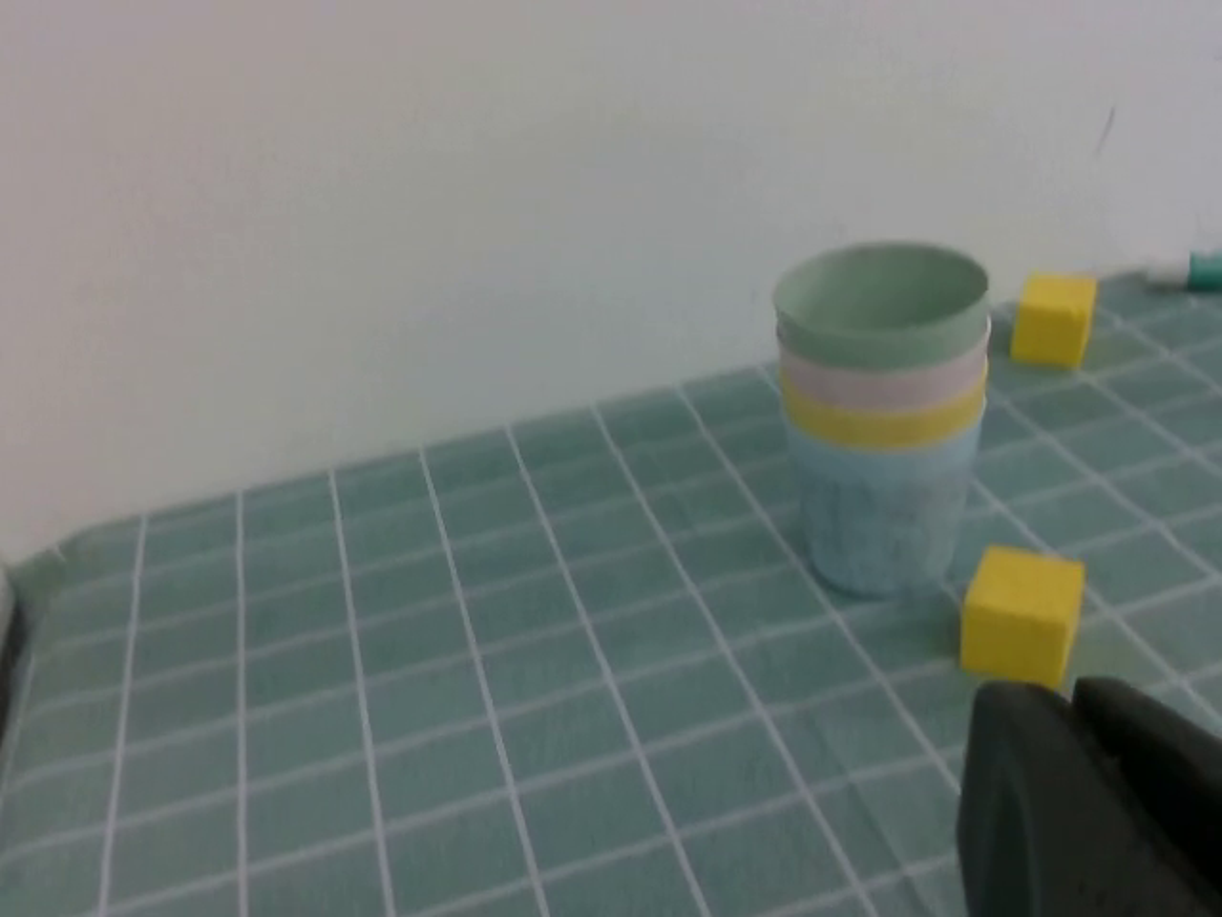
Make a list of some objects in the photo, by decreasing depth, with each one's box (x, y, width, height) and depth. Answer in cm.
1. yellow cube: [1010, 275, 88, 92]; 59.7 cm
2. yellow cube: [960, 546, 125, 142]; 41.1 cm

